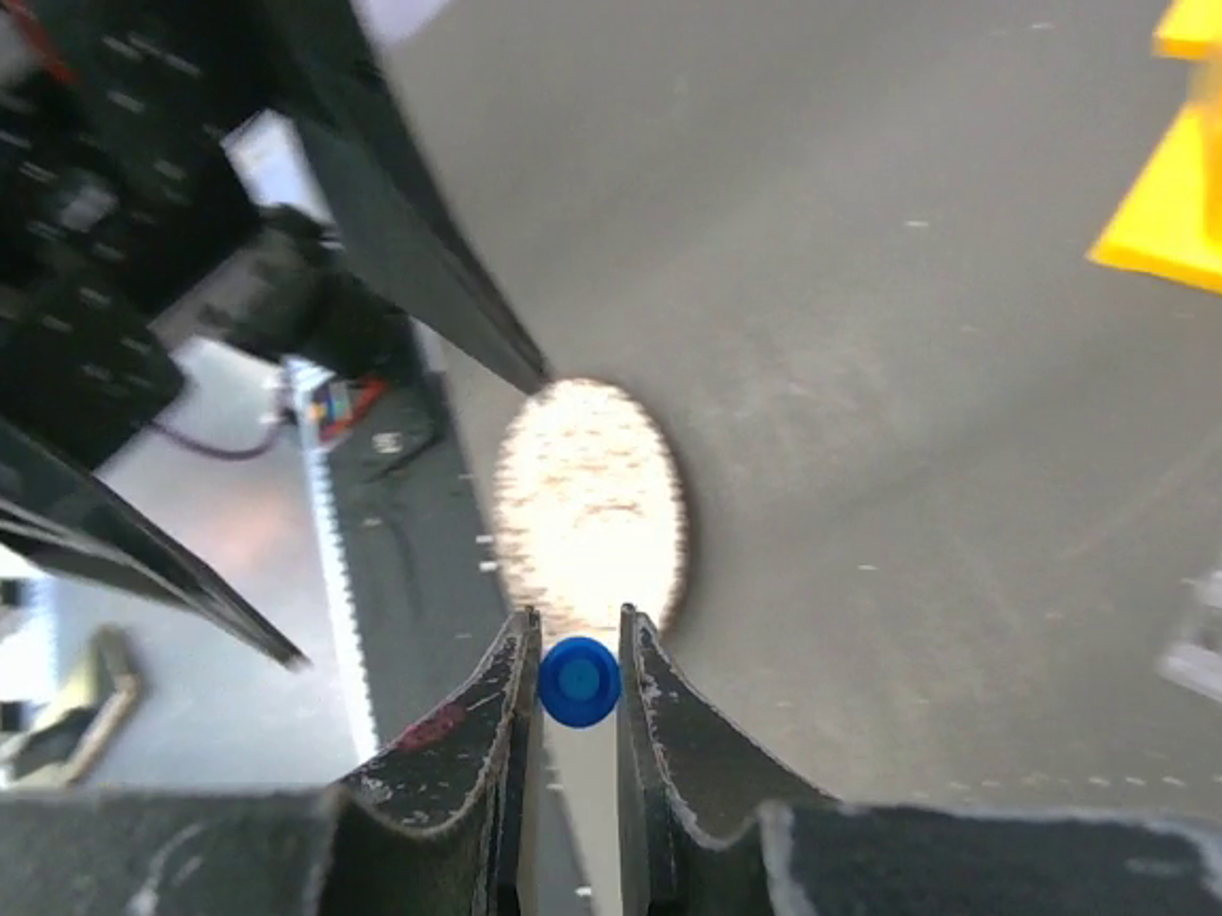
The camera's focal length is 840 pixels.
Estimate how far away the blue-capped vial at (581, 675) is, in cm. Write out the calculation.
Physical span ≈ 1.3 cm
Edges: (581, 638), (581, 727)
Span in the image = 727 − 638 = 89 px
Depth = focal length × physical span / span in the image = 840 × 1.3 / 89 = 12.3 cm
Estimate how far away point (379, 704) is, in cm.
51.0
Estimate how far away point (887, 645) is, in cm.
36.6
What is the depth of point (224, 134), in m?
0.19
